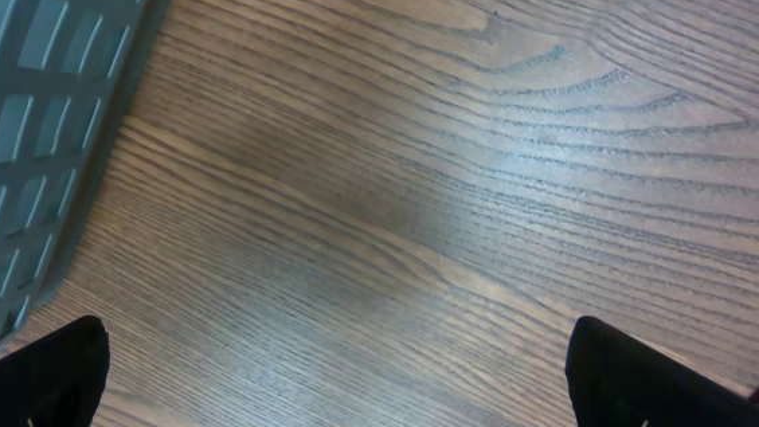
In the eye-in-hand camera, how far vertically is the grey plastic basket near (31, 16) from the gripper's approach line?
6.0 cm up

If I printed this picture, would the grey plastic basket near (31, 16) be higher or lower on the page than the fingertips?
higher

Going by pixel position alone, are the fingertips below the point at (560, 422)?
no

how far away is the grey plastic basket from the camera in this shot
14.4 cm

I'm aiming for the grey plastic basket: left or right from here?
left

